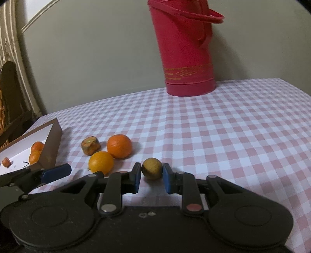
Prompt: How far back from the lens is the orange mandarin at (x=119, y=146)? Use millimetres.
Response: 199 mm.

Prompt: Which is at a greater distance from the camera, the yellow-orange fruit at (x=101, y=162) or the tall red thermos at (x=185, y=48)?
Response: The tall red thermos.

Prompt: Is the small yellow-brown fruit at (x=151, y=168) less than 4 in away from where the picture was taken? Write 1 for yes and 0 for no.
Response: 0

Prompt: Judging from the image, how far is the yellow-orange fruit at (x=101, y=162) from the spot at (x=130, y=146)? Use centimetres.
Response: 4.9 cm.

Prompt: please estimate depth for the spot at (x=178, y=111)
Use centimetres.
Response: 30.4 cm.

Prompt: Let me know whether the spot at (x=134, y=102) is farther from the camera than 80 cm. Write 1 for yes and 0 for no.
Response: 0

